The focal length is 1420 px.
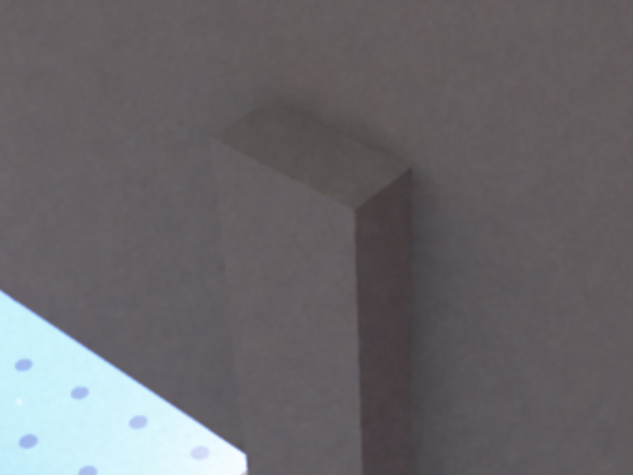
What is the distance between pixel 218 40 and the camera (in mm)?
437

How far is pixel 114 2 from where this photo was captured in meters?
0.465

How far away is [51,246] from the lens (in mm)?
588

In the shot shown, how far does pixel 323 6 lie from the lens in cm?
39.6

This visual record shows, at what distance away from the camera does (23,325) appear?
2.533 ft

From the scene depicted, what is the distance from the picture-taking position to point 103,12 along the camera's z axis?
47.2 cm

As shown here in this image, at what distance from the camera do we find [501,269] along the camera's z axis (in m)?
0.402
